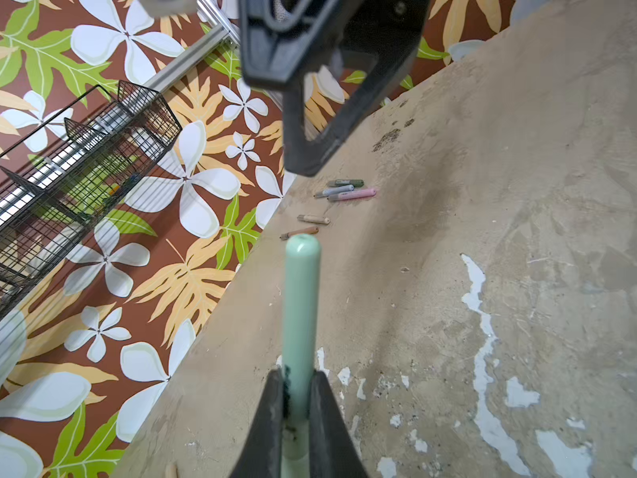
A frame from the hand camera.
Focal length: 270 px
Prompt: What's the depth of the light green pen at (300, 315) in this frame? No need to be exact.
Response: 8 centimeters

Prompt: Is it the surface at (389, 298) or the surface at (257, 390) that's closer to the camera?
Response: The surface at (389, 298)

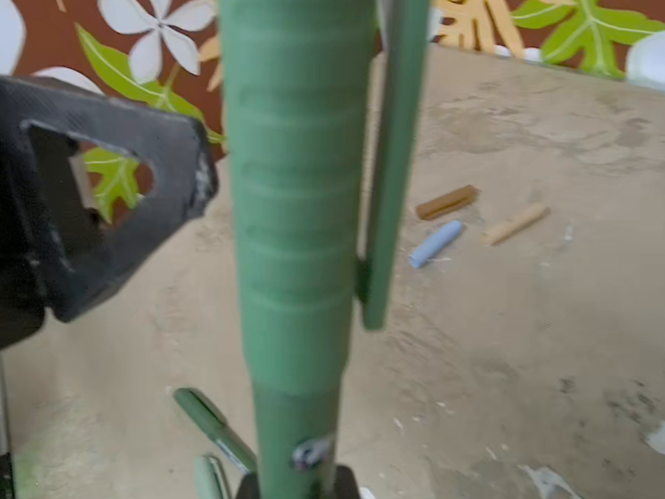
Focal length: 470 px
Prompt: What's the depth of the brown cap at (446, 203) in this frame? No need to be exact.
Response: 47 centimeters

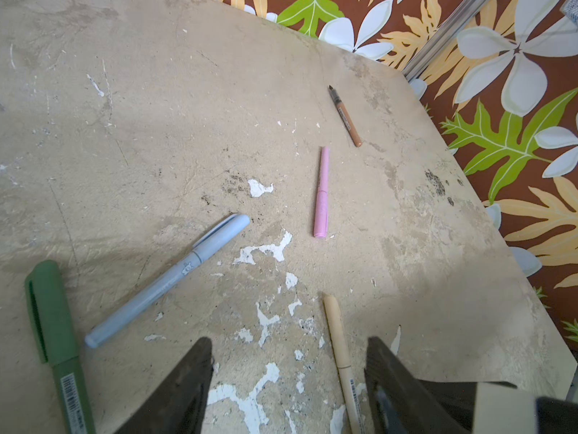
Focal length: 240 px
Prompt: What's the depth of the surface at (487, 353) in this frame? No need to be exact.
Response: 33 centimeters

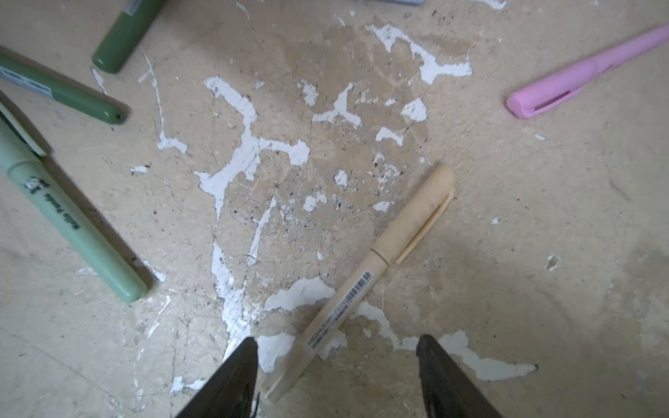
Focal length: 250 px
Prompt: What's the depth of the beige pen at (366, 276) in this frame? No need to be exact.
Response: 12 centimeters

